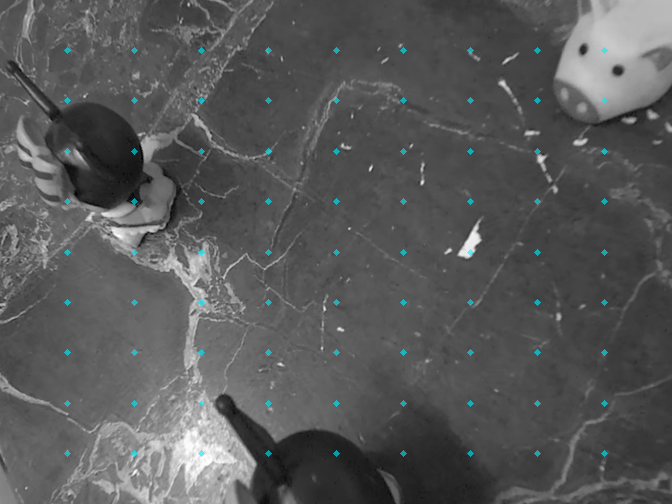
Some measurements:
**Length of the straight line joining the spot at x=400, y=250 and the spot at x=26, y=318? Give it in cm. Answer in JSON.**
{"value_cm": 15.9}

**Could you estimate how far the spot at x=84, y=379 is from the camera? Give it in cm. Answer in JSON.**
{"value_cm": 19.3}

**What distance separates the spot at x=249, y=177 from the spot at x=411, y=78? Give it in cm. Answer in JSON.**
{"value_cm": 6.9}

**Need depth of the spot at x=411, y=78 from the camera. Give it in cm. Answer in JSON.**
{"value_cm": 19.9}

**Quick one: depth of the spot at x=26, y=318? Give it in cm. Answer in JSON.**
{"value_cm": 21.0}

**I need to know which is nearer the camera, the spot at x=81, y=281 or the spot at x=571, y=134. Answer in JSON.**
{"value": "spot at x=571, y=134"}

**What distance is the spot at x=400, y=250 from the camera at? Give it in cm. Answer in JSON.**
{"value_cm": 17.8}

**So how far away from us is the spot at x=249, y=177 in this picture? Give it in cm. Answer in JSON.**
{"value_cm": 20.4}

